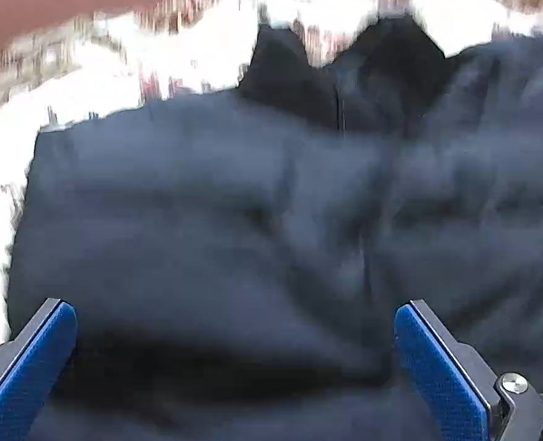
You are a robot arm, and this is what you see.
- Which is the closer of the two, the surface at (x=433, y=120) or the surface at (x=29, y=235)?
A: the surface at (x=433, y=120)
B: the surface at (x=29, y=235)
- B
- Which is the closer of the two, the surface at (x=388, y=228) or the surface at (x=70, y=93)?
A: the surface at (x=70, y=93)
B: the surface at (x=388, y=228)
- B
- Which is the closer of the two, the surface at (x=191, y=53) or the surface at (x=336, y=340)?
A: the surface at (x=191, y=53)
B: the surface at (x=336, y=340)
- B
